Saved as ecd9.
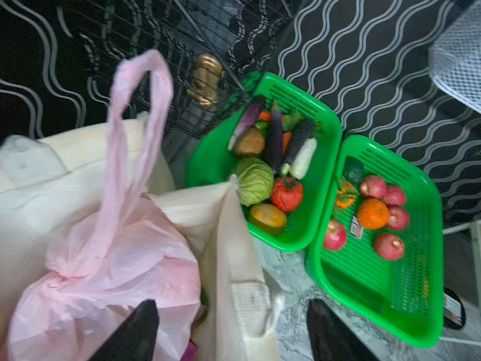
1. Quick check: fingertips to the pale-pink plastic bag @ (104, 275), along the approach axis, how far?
0.080 m.
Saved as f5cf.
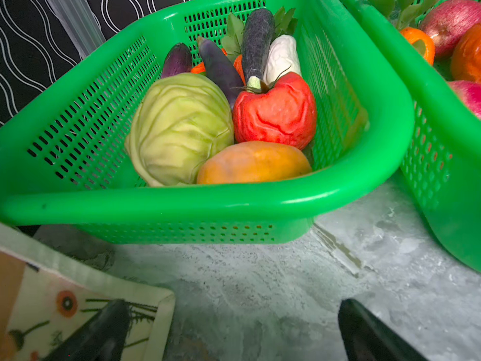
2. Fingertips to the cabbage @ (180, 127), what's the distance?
0.113 m.
